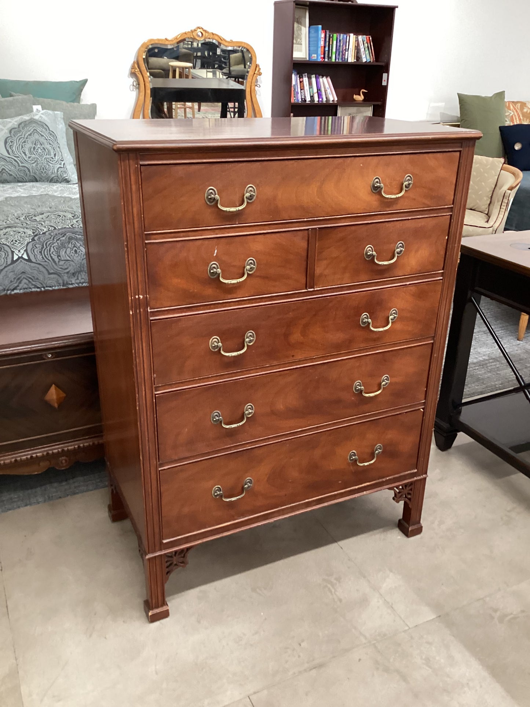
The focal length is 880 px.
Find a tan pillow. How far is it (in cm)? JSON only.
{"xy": [483, 182], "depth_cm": 483.6}
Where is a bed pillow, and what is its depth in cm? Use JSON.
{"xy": [67, 115], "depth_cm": 425.2}
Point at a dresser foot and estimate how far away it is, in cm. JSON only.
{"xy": [410, 506], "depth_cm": 279.0}
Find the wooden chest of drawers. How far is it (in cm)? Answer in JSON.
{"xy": [266, 316], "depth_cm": 237.9}
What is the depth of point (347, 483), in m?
2.669
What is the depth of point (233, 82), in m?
5.130
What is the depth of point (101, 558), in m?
2.711
